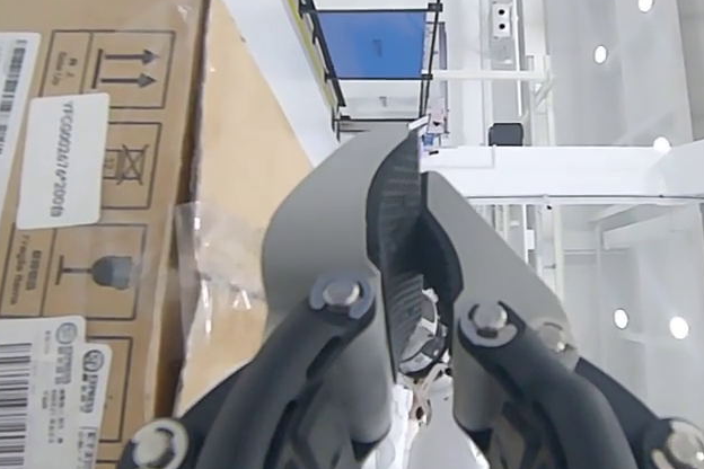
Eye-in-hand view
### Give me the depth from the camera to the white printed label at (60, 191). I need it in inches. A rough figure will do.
7 in.

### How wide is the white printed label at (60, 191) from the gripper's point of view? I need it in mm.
29 mm.

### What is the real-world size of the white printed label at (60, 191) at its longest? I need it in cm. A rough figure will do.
5 cm.

